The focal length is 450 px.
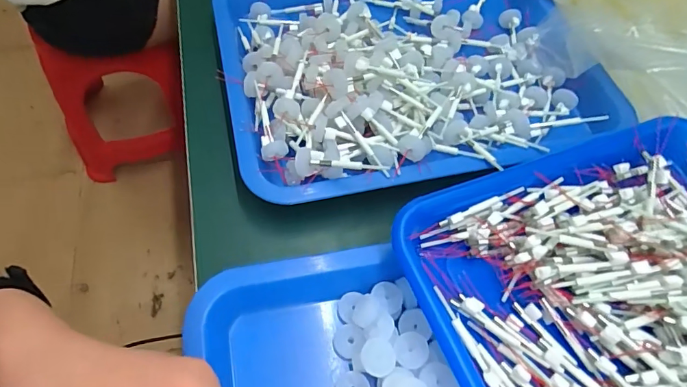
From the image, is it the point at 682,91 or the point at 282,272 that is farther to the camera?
the point at 682,91

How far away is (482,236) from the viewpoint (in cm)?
29.1

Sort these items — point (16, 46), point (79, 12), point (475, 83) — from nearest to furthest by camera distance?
1. point (475, 83)
2. point (79, 12)
3. point (16, 46)

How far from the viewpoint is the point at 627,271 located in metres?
0.28

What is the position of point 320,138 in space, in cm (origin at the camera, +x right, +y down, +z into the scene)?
(-1.9, -4.3, 34.5)

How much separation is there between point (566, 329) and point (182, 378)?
0.21 metres

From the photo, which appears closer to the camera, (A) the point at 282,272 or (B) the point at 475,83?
(A) the point at 282,272

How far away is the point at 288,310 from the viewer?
1.024 feet

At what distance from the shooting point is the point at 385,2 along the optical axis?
47.6cm

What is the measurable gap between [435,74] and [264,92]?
0.505 feet

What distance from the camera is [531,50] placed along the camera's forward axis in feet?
1.39

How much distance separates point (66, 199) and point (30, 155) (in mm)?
186

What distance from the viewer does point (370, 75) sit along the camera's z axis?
0.34 meters

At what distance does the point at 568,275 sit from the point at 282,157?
0.21m

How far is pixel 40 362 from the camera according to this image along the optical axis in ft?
0.62

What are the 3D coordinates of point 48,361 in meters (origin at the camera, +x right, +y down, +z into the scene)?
(-0.127, 0.072, 0.190)

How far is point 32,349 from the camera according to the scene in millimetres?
195

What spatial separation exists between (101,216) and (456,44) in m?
1.11

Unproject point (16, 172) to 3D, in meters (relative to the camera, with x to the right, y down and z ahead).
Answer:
(-0.933, -0.060, 1.223)

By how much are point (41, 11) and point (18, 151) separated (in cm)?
71.8

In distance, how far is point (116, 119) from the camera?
130.0cm

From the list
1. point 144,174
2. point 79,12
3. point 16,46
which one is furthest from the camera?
point 16,46

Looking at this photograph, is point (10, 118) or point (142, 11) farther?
point (10, 118)
